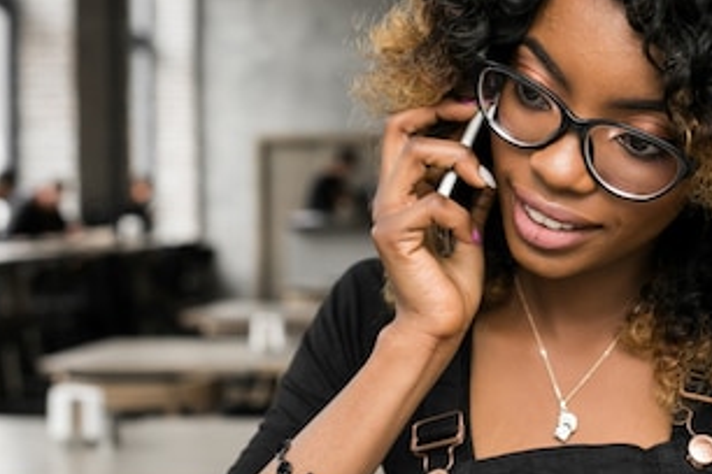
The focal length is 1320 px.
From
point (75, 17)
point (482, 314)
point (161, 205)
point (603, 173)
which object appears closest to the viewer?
point (603, 173)

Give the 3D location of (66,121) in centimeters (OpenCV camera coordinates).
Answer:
(-227, -90, 1065)

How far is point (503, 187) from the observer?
48.3 inches

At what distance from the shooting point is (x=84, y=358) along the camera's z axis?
481cm

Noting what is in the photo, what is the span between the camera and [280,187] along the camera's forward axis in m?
13.8

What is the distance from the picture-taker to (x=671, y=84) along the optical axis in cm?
111

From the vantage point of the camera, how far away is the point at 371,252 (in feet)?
4.57

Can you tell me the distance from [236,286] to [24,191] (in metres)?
3.78

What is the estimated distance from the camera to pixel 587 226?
1158 millimetres

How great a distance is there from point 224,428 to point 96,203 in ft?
26.5

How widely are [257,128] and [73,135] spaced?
10.6ft

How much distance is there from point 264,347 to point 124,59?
23.9ft

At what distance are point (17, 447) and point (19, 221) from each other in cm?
633

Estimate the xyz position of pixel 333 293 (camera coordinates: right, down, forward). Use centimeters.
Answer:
(-2, 6, 140)

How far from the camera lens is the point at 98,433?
10.2 ft

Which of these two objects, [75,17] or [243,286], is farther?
[243,286]

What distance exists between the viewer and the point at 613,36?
3.74 feet

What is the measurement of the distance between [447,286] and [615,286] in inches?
10.0

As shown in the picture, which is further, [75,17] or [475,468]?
[75,17]

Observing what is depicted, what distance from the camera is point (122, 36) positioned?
11679 mm

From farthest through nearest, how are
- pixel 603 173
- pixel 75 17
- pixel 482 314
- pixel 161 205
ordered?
1. pixel 161 205
2. pixel 75 17
3. pixel 482 314
4. pixel 603 173

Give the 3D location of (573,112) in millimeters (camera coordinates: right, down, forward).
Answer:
(189, -108, 1135)
